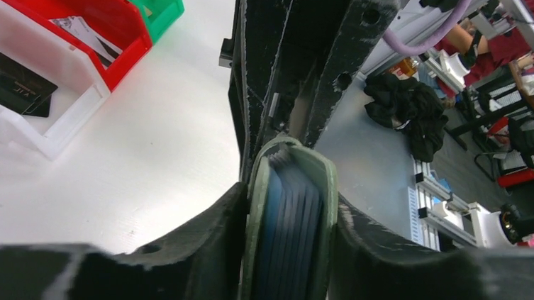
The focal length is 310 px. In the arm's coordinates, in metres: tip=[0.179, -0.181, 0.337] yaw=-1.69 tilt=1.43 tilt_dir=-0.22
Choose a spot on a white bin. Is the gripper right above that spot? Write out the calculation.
White bin: at (18, 37)
Where the gripper would land: (140, 271)
Offset right in the picture ≈ -0.204 m
Offset up in the picture ≈ 0.249 m
Picture right, in the arm's axes = (cos(yaw), sin(yaw)) = (cos(-1.69), sin(-1.69)) = (-0.119, -0.993)
Picture up, in the arm's axes = (-sin(yaw), cos(yaw)) = (0.993, -0.119)
Move = offset right × picture right + offset up × picture up = -0.204 × (-0.119, -0.993) + 0.249 × (0.993, -0.119) = (0.272, 0.173) m
New position = tip + move = (0.179, -0.181) + (0.272, 0.173) = (0.451, -0.008) m
Length of the move = √(0.272² + 0.173²) = 0.322 m
Lined up (within 0.02 m)? 0.322 ≥ 0.02, so no
